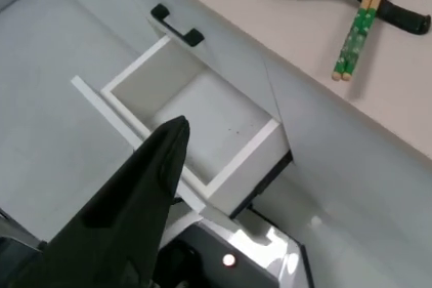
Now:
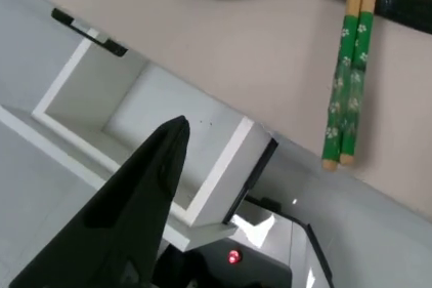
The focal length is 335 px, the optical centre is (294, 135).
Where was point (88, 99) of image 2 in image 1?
[143, 91]
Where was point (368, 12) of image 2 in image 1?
[373, 9]
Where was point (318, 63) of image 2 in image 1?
[338, 38]
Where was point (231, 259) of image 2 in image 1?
[226, 263]
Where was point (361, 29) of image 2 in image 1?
[367, 16]
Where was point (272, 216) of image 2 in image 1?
[272, 229]
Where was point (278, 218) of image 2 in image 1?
[277, 232]
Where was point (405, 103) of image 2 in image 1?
[388, 67]
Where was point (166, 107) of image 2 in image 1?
[204, 110]
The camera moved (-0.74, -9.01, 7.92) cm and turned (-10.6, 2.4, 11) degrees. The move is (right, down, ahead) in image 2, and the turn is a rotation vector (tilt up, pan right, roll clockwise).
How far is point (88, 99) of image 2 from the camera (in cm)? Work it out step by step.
Same point in image 1: (143, 91)
Lens distortion: small
Corrected for the turn = (143, 91) rotated by (10.6, -2.4, -11) degrees = (108, 58)
Shift in y = 58 − 99 = -41 px
Pixels from centre = 58 − 135 = -77 px
Depth = (focal length × move down − pixels from centre × move ahead) ÷ shift = (335 × (-9.01) − (-77) × 7.92) ÷ (-41) = (-3018.35 − (-609.84)) ÷ (-41) = -2408.51 ÷ (-41) = 58.7 cm
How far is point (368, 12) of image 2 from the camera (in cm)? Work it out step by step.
Same point in image 1: (373, 9)
Lens distortion: small
Corrected for the turn = (373, 9) rotated by (10.6, -2.4, -11) degrees = (331, -79)
Shift in y = -79 − 12 = -91 px
Pixels from centre = -79 − 135 = -214 px
Depth = (focal length × move down − pixels from centre × move ahead) ÷ shift = (335 × (-9.01) − (-214) × 7.92) ÷ (-91) = (-3018.35 − (-1694.88)) ÷ (-91) = -1323.47 ÷ (-91) = 14.5 cm
